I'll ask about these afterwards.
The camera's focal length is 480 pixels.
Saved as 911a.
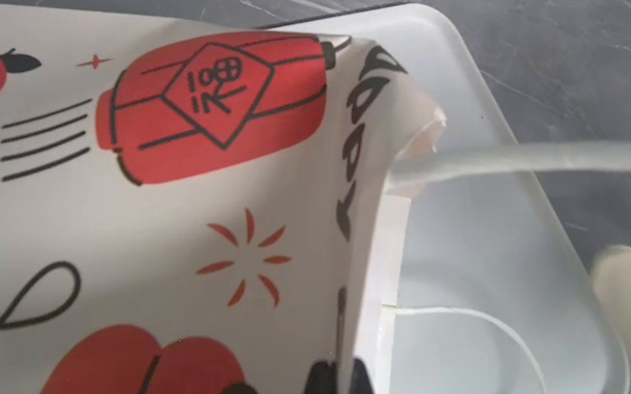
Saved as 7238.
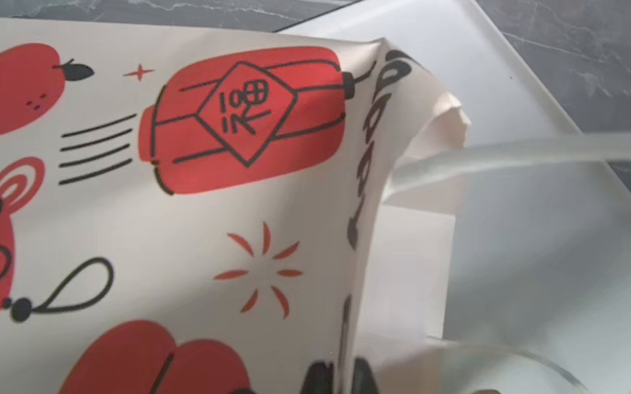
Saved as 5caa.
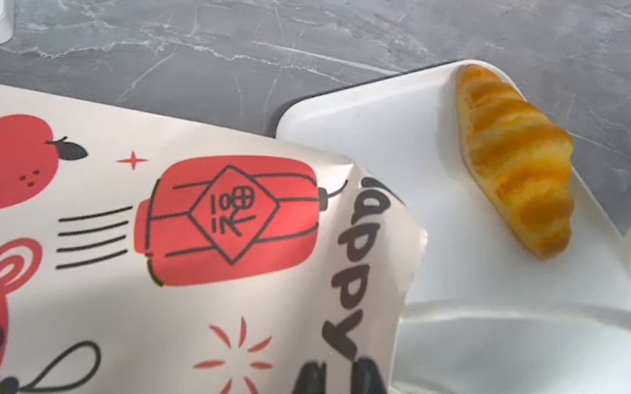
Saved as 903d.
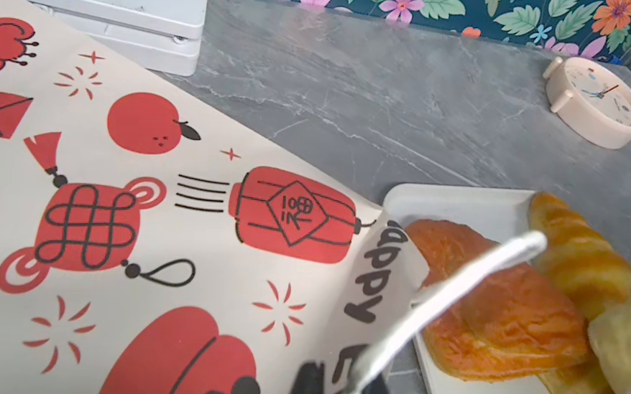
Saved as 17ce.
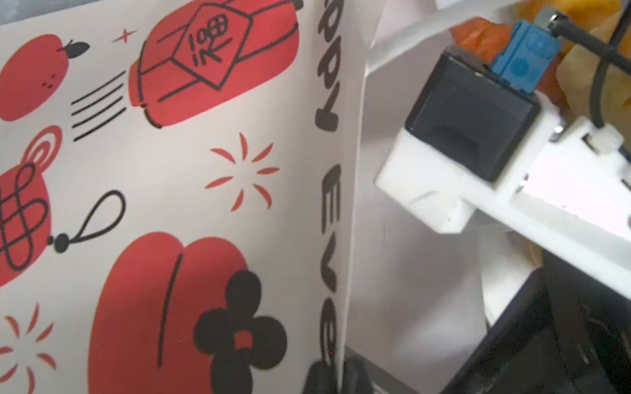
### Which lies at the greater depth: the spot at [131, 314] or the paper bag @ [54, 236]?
paper bag @ [54, 236]

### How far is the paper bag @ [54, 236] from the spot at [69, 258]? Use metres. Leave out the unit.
0.012

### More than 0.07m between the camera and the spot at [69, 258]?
Yes.

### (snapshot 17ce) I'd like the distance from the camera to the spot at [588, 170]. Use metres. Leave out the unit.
0.135

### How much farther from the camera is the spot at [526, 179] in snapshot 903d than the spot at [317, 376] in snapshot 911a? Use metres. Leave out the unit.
0.411

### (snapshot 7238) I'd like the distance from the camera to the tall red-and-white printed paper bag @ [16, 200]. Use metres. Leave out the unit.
0.211

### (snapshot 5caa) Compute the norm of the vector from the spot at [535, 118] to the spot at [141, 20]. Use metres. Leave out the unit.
0.306

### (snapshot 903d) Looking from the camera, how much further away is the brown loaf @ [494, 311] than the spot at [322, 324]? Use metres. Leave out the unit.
0.169

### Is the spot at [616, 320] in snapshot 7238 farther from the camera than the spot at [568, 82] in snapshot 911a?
No.

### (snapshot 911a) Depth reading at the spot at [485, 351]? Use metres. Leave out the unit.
0.319

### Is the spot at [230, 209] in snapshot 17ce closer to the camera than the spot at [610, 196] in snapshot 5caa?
Yes.

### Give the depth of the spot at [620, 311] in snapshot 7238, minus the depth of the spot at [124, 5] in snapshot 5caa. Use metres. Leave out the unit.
-0.063

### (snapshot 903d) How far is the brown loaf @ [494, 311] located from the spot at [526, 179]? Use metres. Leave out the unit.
0.227

